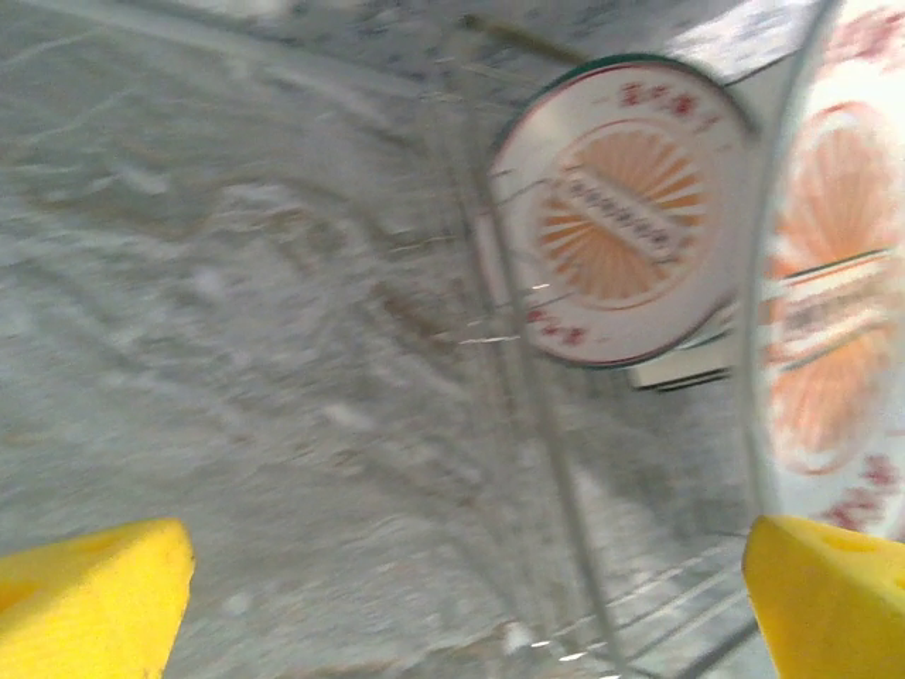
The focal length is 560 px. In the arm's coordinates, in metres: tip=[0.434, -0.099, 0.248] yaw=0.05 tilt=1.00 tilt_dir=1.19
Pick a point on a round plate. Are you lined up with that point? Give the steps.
Round plate: at (617, 173)
Going straight down, the gripper lands at: (209, 573)
Gap right in the picture ≈ 0.186 m
Gap up in the picture ≈ 0.245 m
Picture right, in the arm's axes = (cos(yaw), sin(yaw)) = (cos(0.05), sin(0.05)) = (0.999, 0.050)
Picture up, in the arm's axes = (-sin(yaw), cos(yaw)) = (-0.050, 0.999)
Move = gap right × picture right + gap up × picture up = 0.186 × (0.999, 0.050) + 0.245 × (-0.050, 0.999) = (0.174, 0.254) m
Goal = tip + move = (0.434, -0.099) + (0.174, 0.254) = (0.608, 0.155) m
Length of the move = √(0.174² + 0.254²) = 0.308 m
Lined up (within 0.02 m)? 0.308 ≥ 0.02, so no
